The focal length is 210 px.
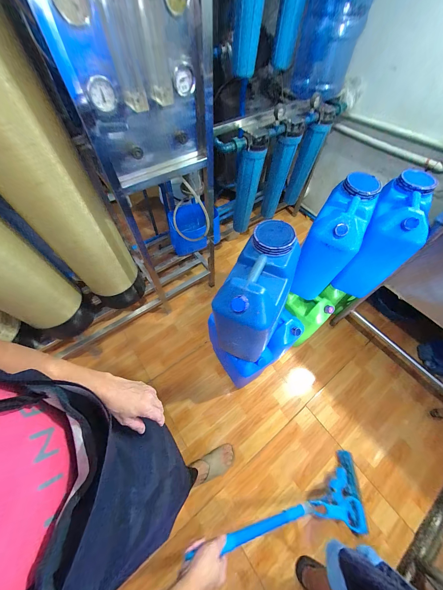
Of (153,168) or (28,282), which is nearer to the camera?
(153,168)

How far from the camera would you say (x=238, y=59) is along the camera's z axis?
116.8 cm

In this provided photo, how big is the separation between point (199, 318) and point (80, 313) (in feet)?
2.257

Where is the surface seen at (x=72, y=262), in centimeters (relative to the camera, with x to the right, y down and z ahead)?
(-66.8, -14.6, 95.0)

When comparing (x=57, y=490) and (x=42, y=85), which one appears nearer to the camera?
(x=57, y=490)

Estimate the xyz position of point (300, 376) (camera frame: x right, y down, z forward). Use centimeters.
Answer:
(48.3, 49.9, 128.9)

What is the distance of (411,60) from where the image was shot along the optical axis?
3.614 ft

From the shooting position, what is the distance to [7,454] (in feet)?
0.596

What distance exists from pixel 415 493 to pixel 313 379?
2.063 feet

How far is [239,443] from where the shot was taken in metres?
1.082

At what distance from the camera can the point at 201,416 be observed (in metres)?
1.135

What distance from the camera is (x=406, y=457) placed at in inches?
42.02

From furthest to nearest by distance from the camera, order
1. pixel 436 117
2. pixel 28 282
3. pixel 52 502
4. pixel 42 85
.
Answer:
pixel 436 117
pixel 28 282
pixel 42 85
pixel 52 502

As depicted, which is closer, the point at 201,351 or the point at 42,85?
the point at 42,85

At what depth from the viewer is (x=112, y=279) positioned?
108.9 cm

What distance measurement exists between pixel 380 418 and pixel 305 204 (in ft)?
5.817

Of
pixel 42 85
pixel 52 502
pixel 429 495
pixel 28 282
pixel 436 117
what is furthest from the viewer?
pixel 436 117

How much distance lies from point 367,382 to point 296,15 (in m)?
1.958

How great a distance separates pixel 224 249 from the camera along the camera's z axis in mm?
1819

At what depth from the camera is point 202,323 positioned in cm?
142.3

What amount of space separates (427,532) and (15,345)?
1.744 meters

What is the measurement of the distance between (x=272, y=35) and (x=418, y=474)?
2.611 m

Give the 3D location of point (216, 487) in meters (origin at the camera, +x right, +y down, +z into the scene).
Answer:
(-0.025, 0.925, 1.016)
